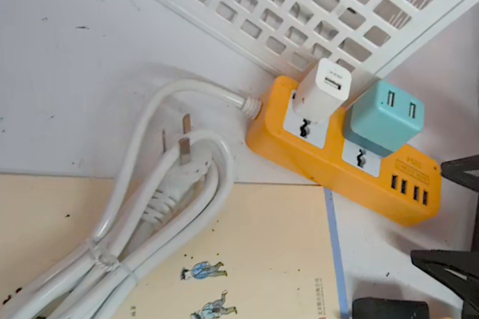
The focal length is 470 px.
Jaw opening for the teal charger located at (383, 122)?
Looks like 1.9 in.
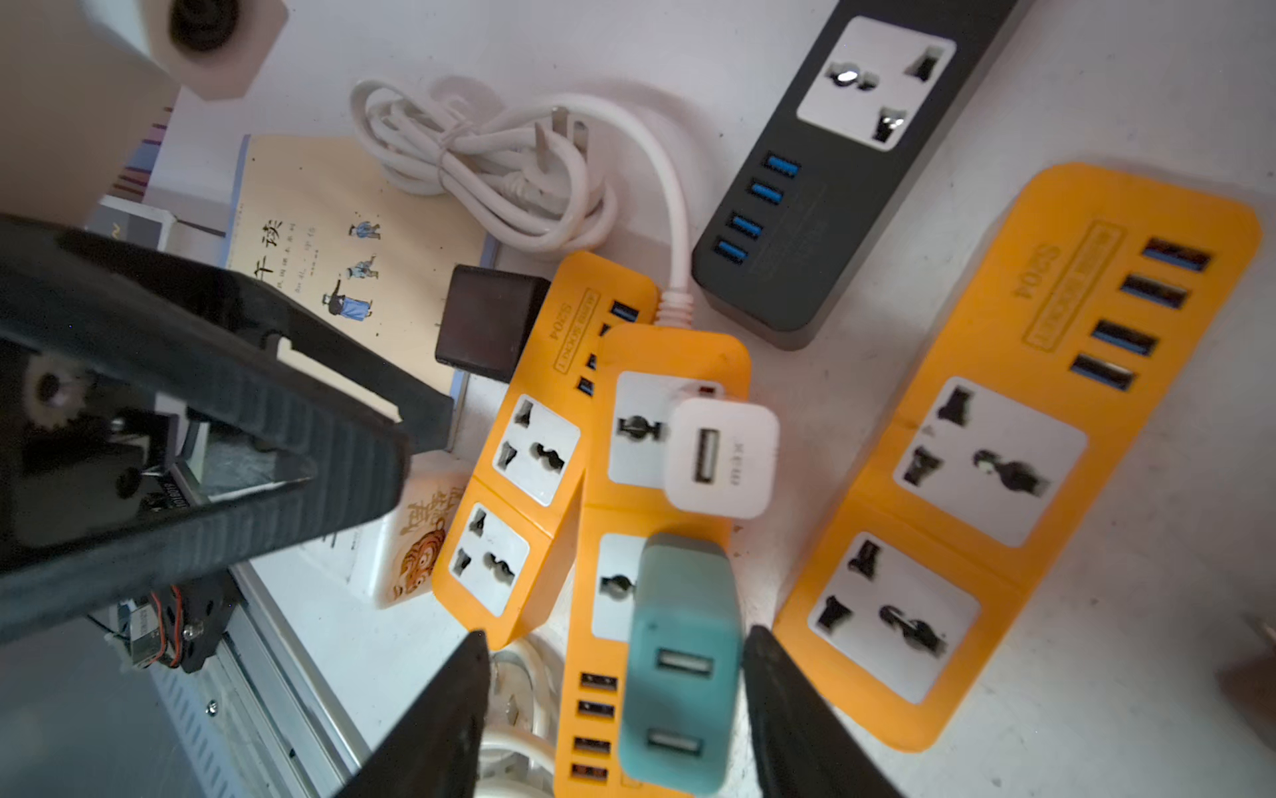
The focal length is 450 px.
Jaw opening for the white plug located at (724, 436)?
Looks like 1.0 in.
